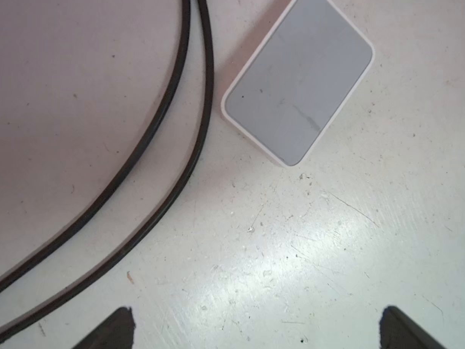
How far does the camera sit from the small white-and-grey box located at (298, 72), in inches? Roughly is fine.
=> 7 inches.
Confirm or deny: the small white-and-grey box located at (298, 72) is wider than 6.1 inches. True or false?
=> False.
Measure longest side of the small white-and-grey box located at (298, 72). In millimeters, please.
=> 103 millimeters.
